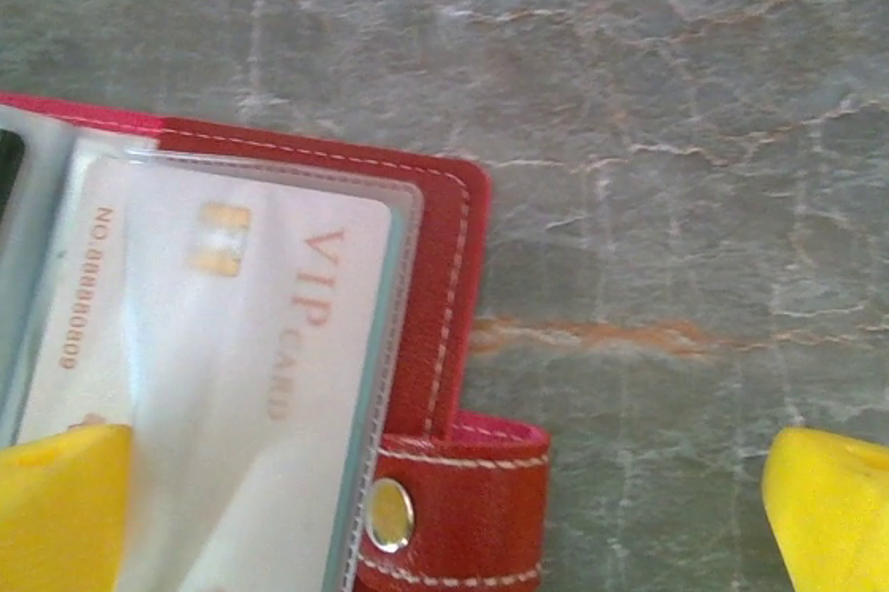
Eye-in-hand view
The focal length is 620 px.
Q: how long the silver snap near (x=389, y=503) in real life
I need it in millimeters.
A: 11 millimeters
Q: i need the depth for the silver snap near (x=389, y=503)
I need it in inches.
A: 3.5 inches
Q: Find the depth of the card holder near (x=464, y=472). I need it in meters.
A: 0.088 meters
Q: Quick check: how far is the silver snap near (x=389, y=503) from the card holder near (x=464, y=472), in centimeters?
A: 1.2 centimeters
